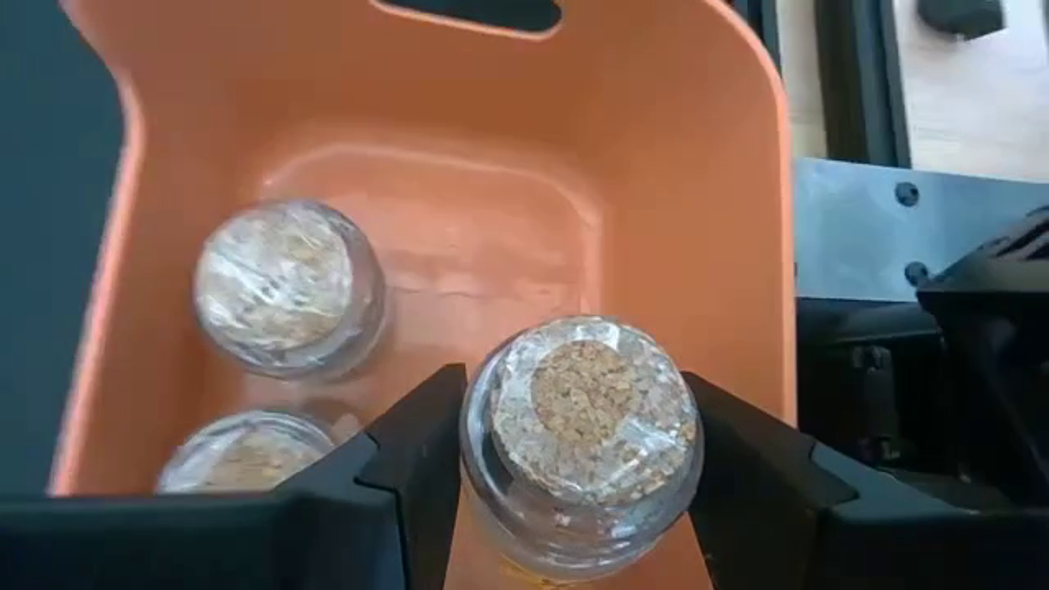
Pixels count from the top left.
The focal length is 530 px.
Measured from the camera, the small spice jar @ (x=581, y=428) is 7.6 centimeters away.
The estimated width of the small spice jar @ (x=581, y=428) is 3.7 centimeters.
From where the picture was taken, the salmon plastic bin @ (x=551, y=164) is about 18.0 centimeters away.
